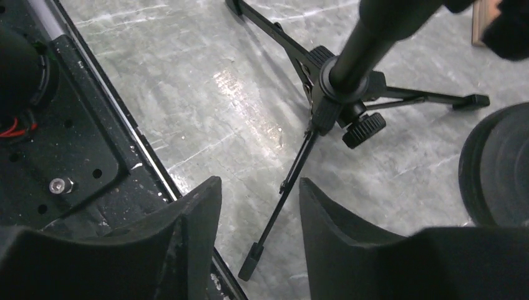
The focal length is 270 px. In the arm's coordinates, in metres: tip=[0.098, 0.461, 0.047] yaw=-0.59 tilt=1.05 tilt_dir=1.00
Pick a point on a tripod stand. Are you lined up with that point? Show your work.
Tripod stand: pixel (342, 82)
Where the gripper would land, going straight down: (262, 185)
Offset right in the picture ≈ 0.037 m
Offset up in the picture ≈ 0.039 m
Picture right, in the arm's axes = (cos(yaw), sin(yaw)) = (cos(-0.59), sin(-0.59)) = (0.831, -0.556)
Picture up, in the arm's axes = (-sin(yaw), cos(yaw)) = (0.556, 0.831)
Move = offset right × picture right + offset up × picture up = 0.037 × (0.831, -0.556) + 0.039 × (0.556, 0.831) = (0.052, 0.012) m
New position = tip + move = (0.098, 0.461) + (0.052, 0.012) = (0.150, 0.473) m
Length of the move = √(0.052² + 0.012²) = 0.053 m
Lined up (within 0.02 m)? 0.053 ≥ 0.02, so no
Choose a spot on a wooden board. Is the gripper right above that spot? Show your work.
Wooden board: pixel (485, 14)
Where the gripper would land, going straight down: (262, 185)
Offset right in the picture ≈ 0.158 m
Offset up in the picture ≈ 0.120 m
Picture right, in the arm's axes = (cos(yaw), sin(yaw)) = (cos(-0.59), sin(-0.59)) = (0.831, -0.556)
Picture up, in the arm's axes = (-sin(yaw), cos(yaw)) = (0.556, 0.831)
Move = offset right × picture right + offset up × picture up = 0.158 × (0.831, -0.556) + 0.120 × (0.556, 0.831) = (0.198, 0.012) m
New position = tip + move = (0.098, 0.461) + (0.198, 0.012) = (0.296, 0.473) m
Length of the move = √(0.198² + 0.012²) = 0.198 m
Lined up (within 0.02 m)? 0.198 ≥ 0.02, so no
